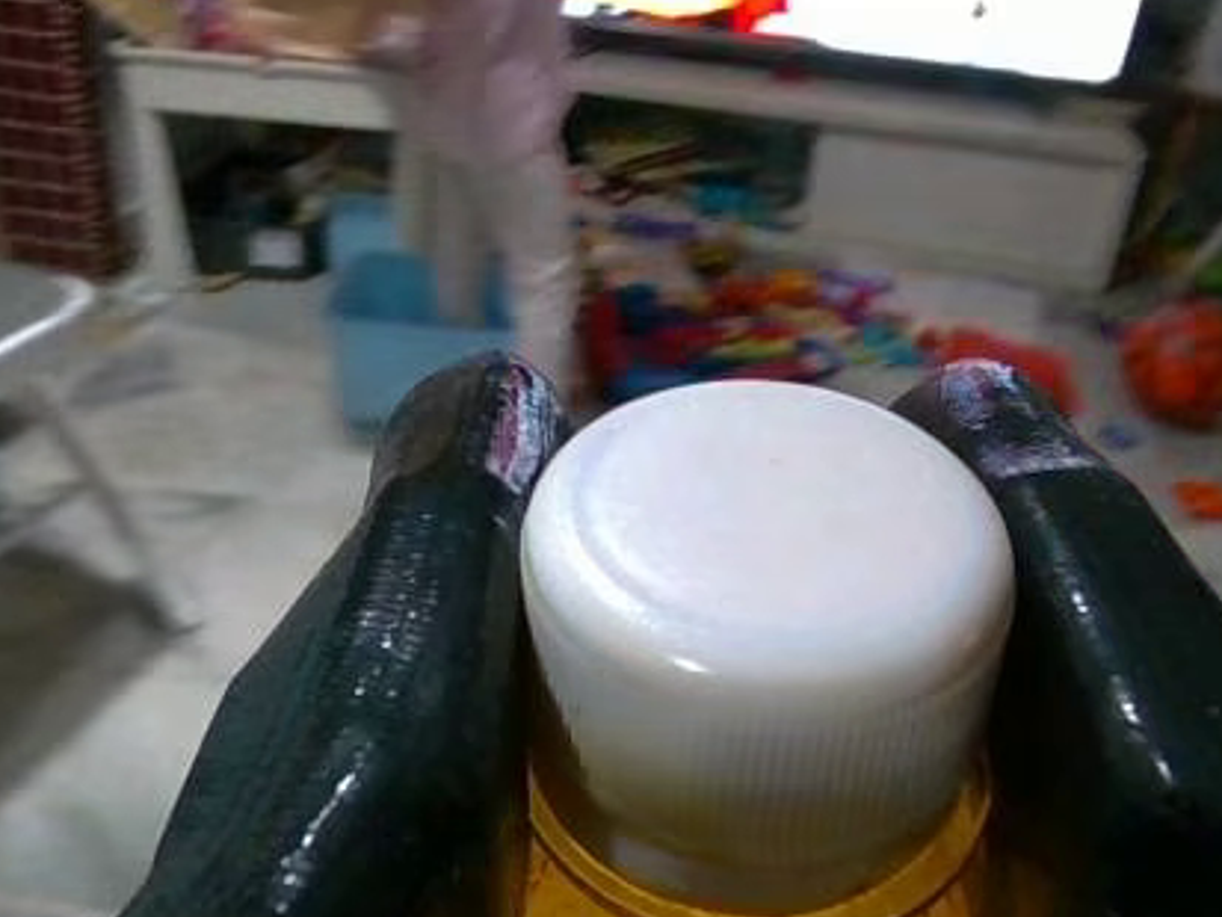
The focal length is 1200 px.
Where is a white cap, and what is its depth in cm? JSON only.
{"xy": [767, 572], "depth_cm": 6.5}
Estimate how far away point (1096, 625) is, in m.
0.060
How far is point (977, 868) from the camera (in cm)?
6.7
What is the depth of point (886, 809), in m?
0.065
